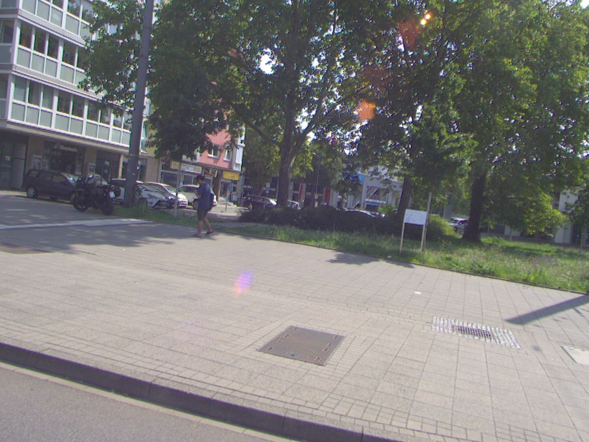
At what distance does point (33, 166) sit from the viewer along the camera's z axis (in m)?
28.3

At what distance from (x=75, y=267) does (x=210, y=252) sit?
3747 mm

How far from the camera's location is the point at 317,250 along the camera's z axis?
13.9m

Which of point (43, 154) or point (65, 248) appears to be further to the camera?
point (43, 154)

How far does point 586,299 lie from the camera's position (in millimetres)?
11635

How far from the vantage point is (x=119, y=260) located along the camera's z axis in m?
9.31

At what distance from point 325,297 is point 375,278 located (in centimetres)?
270

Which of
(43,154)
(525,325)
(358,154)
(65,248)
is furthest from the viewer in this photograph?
(358,154)

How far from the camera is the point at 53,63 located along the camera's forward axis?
27283 mm

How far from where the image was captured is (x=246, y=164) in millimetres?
63806

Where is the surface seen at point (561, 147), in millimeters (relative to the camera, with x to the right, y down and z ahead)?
(15566, -4174, 29612)

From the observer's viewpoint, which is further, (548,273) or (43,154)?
(43,154)

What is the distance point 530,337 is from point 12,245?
901cm

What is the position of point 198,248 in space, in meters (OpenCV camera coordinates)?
(-2.28, 0.62, 11.86)

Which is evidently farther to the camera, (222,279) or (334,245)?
(334,245)

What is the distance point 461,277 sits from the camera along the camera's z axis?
1245 cm

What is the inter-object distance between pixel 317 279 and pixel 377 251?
16.6 ft

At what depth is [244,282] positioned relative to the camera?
8.72 m

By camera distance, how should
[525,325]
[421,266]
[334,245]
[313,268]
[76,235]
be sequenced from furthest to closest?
[334,245] → [421,266] → [76,235] → [313,268] → [525,325]

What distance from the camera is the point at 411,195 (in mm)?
37665

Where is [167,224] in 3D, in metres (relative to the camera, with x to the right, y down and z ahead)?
(-4.03, 0.11, 15.95)

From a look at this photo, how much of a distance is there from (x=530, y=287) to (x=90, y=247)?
10106mm

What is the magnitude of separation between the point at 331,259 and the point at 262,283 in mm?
3964
